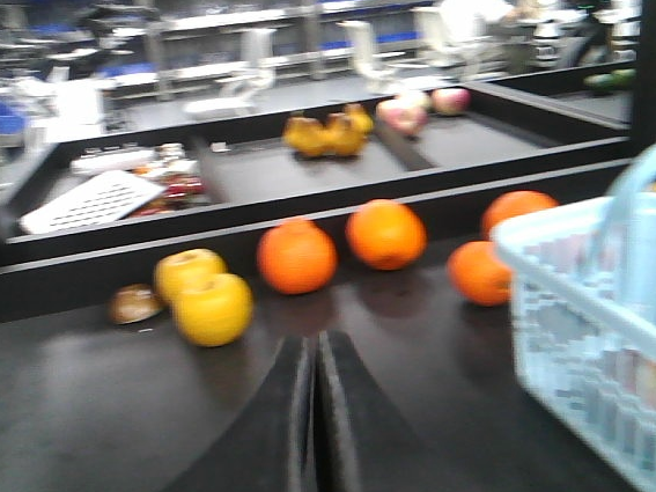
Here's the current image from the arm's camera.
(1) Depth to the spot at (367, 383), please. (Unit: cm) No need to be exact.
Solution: I'd say 9 cm.
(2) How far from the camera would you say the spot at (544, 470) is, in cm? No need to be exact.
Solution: Around 48 cm.
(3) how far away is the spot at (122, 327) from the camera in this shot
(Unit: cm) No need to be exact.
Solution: Roughly 74 cm from the viewpoint.
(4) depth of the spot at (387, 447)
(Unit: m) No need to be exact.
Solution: About 0.08 m from the camera.
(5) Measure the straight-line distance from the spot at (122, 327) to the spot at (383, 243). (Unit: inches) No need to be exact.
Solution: The distance is about 14 in.
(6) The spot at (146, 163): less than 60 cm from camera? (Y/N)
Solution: N
